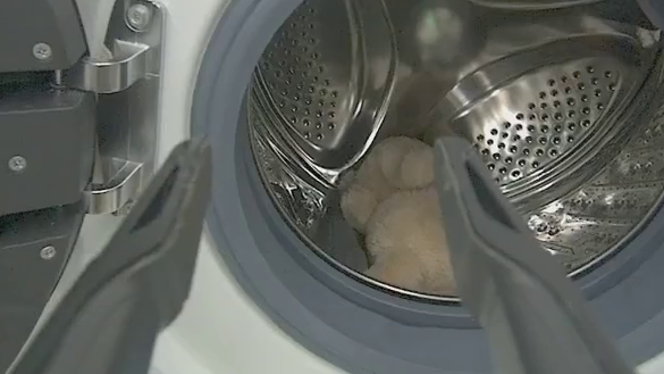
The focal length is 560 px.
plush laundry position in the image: (x=402, y=227)
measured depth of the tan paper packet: Not in this picture
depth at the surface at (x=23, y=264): 29.2 cm
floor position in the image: Floor not found
